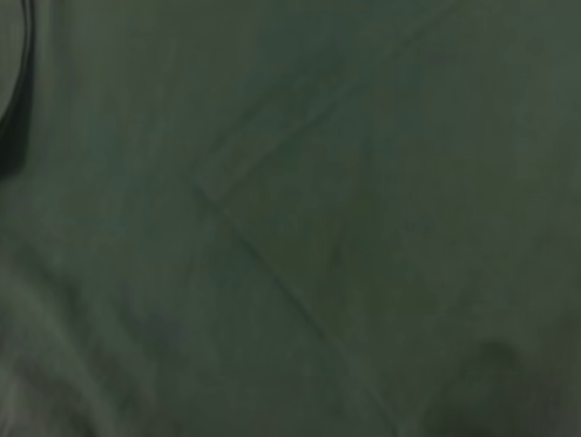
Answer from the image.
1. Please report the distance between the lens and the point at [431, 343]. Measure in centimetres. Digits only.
25
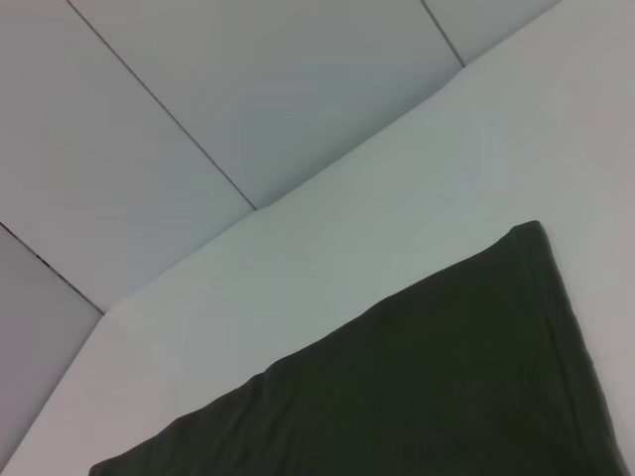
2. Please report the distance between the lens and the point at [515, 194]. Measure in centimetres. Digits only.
51
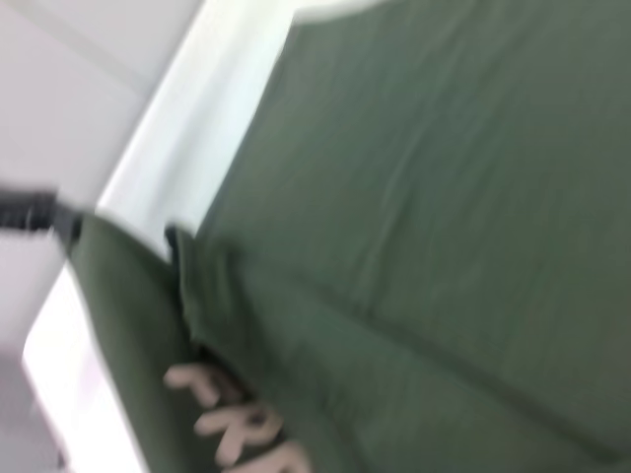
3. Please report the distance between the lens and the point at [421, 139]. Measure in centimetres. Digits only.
40
